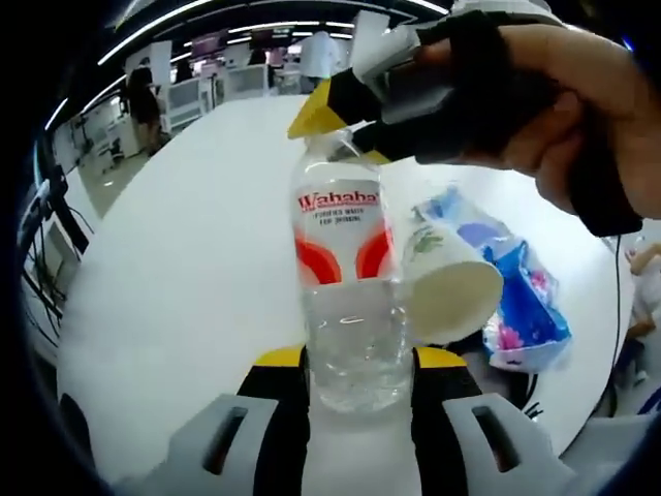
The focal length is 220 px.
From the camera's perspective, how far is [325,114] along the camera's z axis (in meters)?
0.094

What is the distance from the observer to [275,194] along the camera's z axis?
25.2 centimetres

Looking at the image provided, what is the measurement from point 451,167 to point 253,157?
0.376 meters

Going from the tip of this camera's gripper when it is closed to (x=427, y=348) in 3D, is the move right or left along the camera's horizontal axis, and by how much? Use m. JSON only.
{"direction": "right", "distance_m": 0.039}

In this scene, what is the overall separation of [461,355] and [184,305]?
23.8 cm

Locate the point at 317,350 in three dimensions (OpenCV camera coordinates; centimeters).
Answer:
(-1.7, 4.6, 9.9)

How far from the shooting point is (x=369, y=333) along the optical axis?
100mm

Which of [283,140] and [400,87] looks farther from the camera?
[283,140]

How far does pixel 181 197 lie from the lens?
234mm

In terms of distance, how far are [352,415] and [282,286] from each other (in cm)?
11.5

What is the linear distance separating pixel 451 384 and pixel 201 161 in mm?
446

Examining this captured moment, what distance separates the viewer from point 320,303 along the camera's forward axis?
10.2 cm

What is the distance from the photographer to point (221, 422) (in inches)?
1.79

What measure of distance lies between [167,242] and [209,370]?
0.518 ft

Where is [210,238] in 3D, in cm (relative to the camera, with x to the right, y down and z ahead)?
(-14.9, -1.8, 19.6)

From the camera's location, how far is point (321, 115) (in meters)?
0.095

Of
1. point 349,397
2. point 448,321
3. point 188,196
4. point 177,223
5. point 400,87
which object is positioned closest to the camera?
point 400,87

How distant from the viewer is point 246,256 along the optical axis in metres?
0.189

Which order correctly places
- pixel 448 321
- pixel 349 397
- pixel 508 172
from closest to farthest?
pixel 349 397 < pixel 448 321 < pixel 508 172

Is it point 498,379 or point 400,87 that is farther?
point 498,379

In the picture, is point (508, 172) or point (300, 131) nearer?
point (300, 131)

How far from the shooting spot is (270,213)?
230 mm

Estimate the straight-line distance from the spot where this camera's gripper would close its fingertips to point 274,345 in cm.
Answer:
5.8

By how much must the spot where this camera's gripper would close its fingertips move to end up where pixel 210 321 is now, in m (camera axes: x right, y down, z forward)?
(-0.111, 0.002, 0.019)

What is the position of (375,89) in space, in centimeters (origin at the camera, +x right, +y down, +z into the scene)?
(1.0, -7.3, 7.6)

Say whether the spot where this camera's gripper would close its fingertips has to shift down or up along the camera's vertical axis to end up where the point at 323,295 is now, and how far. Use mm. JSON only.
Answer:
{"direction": "up", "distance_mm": 32}

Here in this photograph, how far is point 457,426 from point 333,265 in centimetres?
8.3
